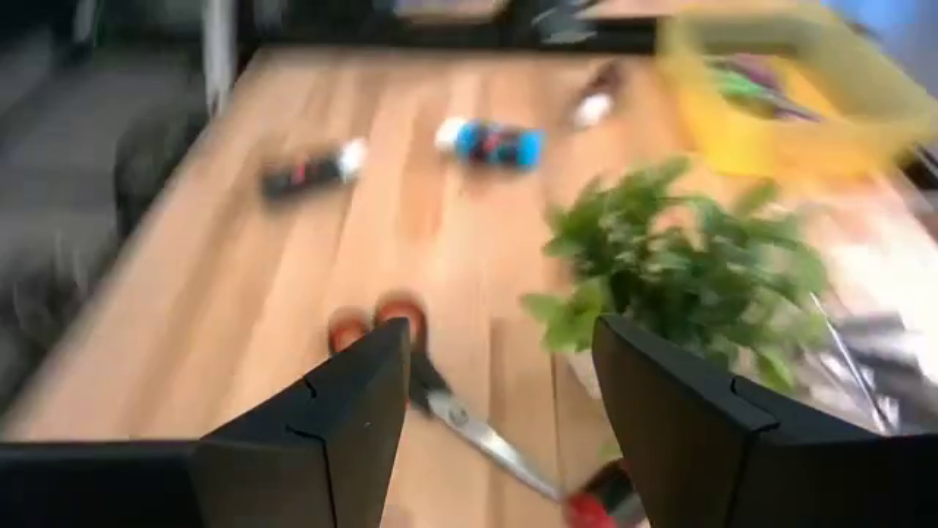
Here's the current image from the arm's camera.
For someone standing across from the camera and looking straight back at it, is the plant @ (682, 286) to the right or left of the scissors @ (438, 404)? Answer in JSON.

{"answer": "left"}

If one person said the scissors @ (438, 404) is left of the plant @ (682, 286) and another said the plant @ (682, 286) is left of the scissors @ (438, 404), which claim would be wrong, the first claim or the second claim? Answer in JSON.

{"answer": "the second claim"}

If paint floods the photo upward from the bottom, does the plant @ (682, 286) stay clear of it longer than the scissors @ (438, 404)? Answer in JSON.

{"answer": "yes"}

